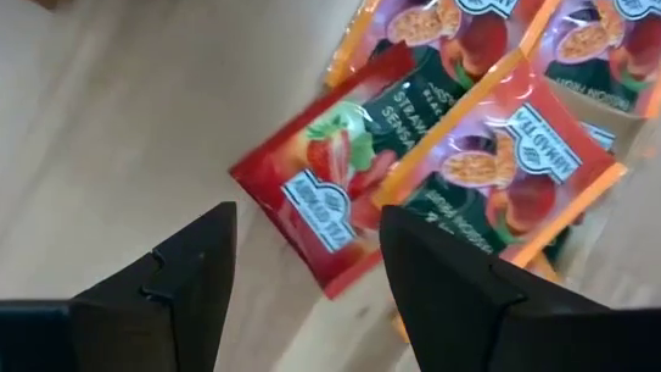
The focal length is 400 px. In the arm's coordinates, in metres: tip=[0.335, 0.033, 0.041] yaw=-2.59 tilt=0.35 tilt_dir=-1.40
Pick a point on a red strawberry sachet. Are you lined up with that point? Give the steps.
Red strawberry sachet: pixel (334, 183)
Going straight down, the gripper lands at: (297, 206)
Error right in the image ≈ 0.013 m
Error up in the image ≈ 0.008 m
Image right, in the arm's axes = (cos(yaw), sin(yaw)) = (cos(-2.59), sin(-2.59)) = (-0.852, -0.524)
Image up, in the arm's axes = (-sin(yaw), cos(yaw)) = (0.524, -0.852)
Move = error right × image right + error up × image up = 0.013 × (-0.852, -0.524) + 0.008 × (0.524, -0.852) = (-0.007, -0.014) m
New position = tip + move = (0.335, 0.033) + (-0.007, -0.014) = (0.328, 0.019) m
Length of the move = √((-0.007)² + (-0.014)²) = 0.016 m
Lined up (within 0.02 m)? 0.016 < 0.02, so yes
